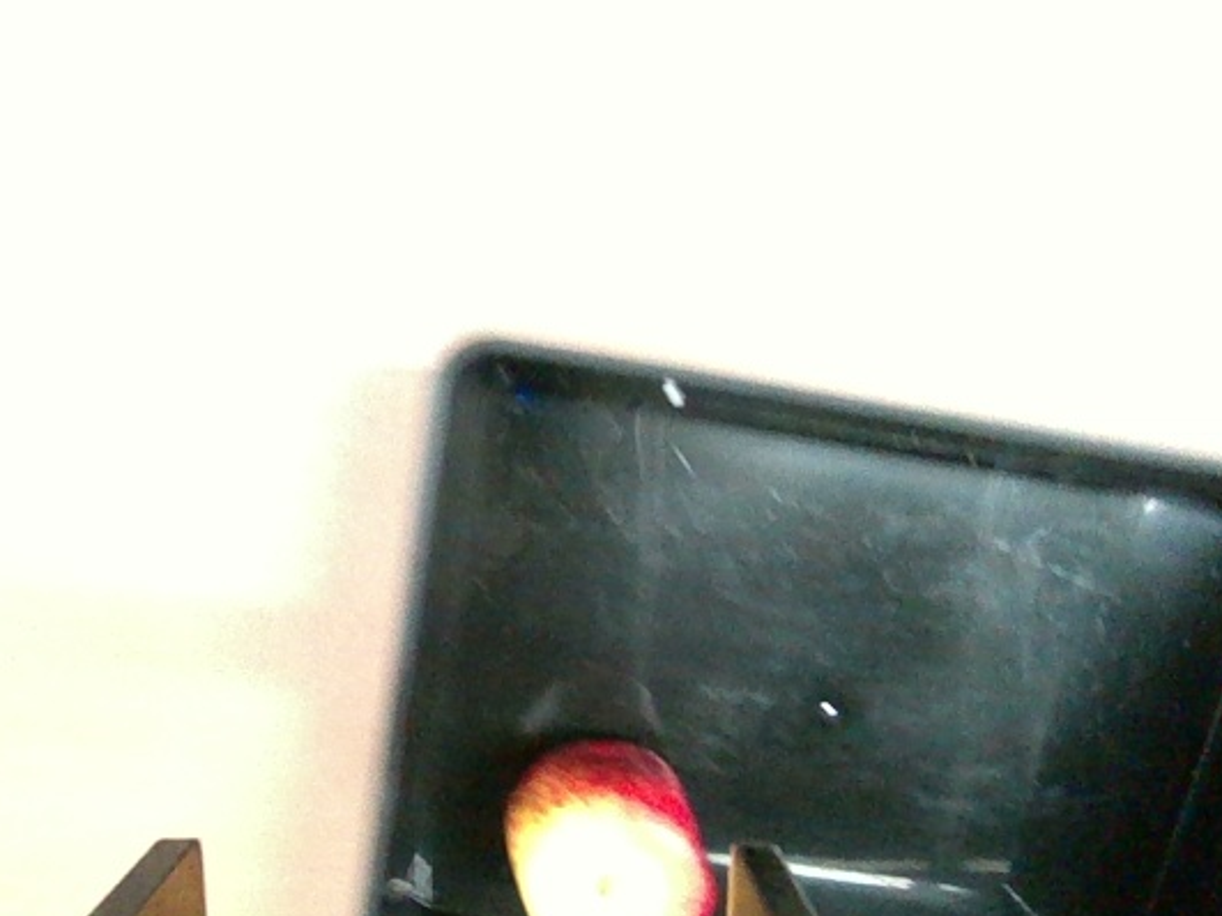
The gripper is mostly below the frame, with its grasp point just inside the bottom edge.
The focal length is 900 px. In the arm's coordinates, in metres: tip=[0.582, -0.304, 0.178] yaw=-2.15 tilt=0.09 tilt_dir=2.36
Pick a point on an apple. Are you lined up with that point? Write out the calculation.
Apple: pixel (611, 866)
Where the gripper would land: (504, 631)
Gap right in the picture: about 0.035 m
Gap up in the picture: about -0.063 m
Picture right, in the arm's axes = (cos(yaw), sin(yaw)) = (cos(-2.15), sin(-2.15)) = (-0.547, -0.837)
Picture up, in the arm's axes = (-sin(yaw), cos(yaw)) = (0.837, -0.547)
Move = gap right * picture right + gap up * picture up = 0.035 * (-0.547, -0.837) + (-0.063) * (0.837, -0.547) = (-0.072, 0.005) m
New position = tip + move = (0.582, -0.304) + (-0.072, 0.005) = (0.510, -0.299) m
Length of the move = sqrt((-0.072)^2 + 0.005^2) = 0.072 m
Lined up (within 0.02 m)? 0.072 >= 0.02, so no
